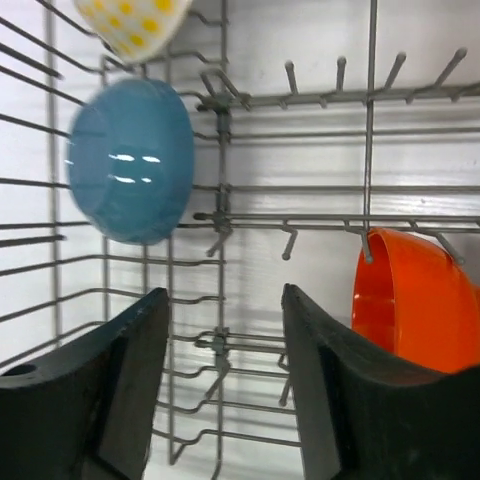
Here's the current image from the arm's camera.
sideways offset the blue bowl near (130, 152) vs gripper
Answer:
left by 5.8 cm
my fingertips and the orange-red bowl near (419, 307), less than 20 cm apart? True or false?
Answer:
true
please estimate depth for the dish rack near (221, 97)
Answer:
30.6 cm
Along the line the hand is pointing, how far ahead of the fingertips does the blue bowl near (130, 152) lie?
Answer:
10.6 cm
Exercise: find the lateral displacement from the fingertips to the dish rack.
Answer:
left by 0.8 cm
